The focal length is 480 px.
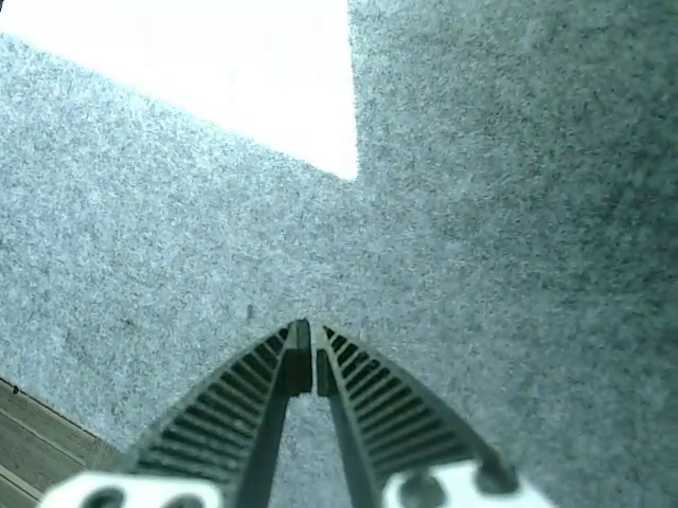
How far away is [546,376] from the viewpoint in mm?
231

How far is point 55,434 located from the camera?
1201 mm

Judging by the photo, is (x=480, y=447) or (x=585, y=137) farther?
(x=585, y=137)

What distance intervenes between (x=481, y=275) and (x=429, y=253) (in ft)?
0.090

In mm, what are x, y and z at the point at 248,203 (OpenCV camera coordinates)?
(-50, -29, 267)

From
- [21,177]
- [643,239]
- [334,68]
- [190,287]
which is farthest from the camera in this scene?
[21,177]

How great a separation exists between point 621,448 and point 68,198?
0.334 meters

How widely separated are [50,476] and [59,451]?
76 millimetres

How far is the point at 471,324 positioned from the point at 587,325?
0.170ft

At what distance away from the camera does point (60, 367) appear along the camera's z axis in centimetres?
30.8

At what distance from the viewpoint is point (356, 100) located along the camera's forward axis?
24.8cm

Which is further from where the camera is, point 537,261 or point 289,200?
point 289,200

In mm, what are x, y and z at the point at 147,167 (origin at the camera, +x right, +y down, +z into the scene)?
(-112, -51, 283)

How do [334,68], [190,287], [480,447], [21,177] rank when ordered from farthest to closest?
[21,177] → [190,287] → [334,68] → [480,447]

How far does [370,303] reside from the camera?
9.92 inches

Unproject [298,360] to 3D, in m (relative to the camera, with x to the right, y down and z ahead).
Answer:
(-0.010, 0.027, 0.123)

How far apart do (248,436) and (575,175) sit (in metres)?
0.198

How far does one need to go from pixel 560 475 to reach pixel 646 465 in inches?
1.49

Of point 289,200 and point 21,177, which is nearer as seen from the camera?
point 289,200

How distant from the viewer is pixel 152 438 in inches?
3.40

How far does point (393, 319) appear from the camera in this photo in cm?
24.9

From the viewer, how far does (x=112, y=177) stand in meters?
0.290

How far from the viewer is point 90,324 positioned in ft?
0.985
